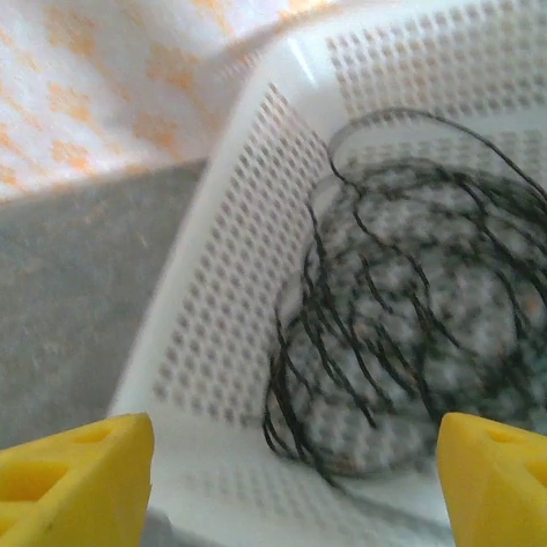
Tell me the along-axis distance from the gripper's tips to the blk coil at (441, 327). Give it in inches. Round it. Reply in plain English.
7 in along the approach axis.

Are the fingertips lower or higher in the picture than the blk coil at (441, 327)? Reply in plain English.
The fingertips are lower in the picture.

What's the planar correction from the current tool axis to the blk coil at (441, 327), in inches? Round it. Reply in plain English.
Move 4 in right and 3 in down.

